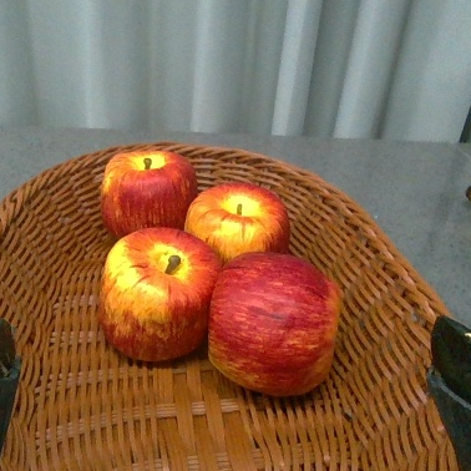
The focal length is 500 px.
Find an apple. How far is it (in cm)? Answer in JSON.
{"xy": [275, 307], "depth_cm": 22.5}
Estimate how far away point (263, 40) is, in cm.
61.0
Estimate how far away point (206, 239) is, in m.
0.29
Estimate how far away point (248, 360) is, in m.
0.23
